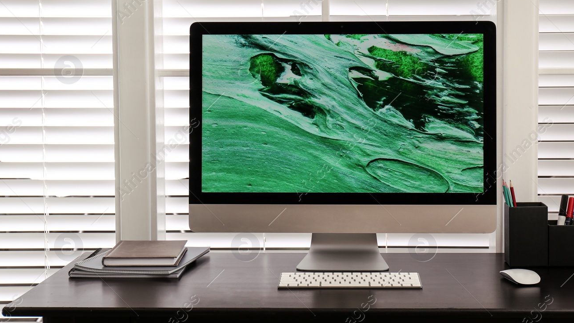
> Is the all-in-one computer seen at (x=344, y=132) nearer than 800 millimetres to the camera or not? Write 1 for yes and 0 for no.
0
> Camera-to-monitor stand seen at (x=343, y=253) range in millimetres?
1171 millimetres
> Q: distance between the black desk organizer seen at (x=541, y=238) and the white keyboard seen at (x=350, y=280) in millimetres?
435 millimetres
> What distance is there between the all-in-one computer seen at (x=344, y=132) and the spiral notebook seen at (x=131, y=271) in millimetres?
518 millimetres
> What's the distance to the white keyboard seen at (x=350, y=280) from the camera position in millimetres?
1040 millimetres
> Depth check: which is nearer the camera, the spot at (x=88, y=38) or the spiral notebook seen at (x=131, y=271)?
The spiral notebook seen at (x=131, y=271)
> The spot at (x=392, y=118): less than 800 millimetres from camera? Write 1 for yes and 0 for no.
0
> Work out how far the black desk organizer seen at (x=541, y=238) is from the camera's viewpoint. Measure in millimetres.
1155 millimetres
